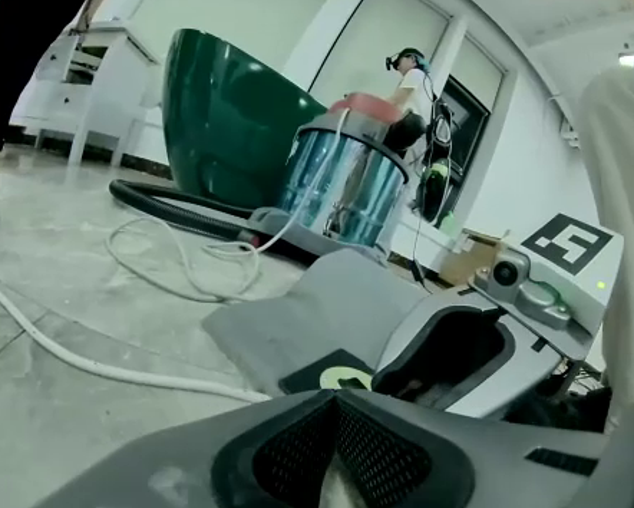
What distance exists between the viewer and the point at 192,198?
78.1cm

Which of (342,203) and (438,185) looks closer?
(342,203)

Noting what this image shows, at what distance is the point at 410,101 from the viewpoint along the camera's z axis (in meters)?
1.182

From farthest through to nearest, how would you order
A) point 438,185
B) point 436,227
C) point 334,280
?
point 436,227
point 438,185
point 334,280

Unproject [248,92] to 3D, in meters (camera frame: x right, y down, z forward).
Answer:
(-0.249, -0.594, 0.704)

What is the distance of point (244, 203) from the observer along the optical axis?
90.1 centimetres

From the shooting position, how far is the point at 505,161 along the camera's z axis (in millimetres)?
1657

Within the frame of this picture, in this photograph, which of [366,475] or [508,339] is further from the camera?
[508,339]

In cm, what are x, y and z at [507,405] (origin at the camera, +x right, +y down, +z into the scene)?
(9.9, 7.5, 7.2)

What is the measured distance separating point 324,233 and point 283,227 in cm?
9.3

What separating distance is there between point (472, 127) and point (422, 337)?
2.657 meters

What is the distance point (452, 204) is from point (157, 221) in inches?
91.75

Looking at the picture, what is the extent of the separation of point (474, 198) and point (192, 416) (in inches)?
90.82

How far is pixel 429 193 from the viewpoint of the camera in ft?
4.161

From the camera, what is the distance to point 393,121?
1.487ft

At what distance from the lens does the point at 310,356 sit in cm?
18.1

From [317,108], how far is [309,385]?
939 millimetres

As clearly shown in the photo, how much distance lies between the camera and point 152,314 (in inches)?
6.63

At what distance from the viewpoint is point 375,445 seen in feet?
0.204

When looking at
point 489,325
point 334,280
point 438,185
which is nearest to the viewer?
point 489,325

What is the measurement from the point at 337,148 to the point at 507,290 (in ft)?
1.413

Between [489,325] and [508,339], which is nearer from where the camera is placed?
[508,339]

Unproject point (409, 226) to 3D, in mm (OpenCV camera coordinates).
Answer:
(747, -241, 1690)
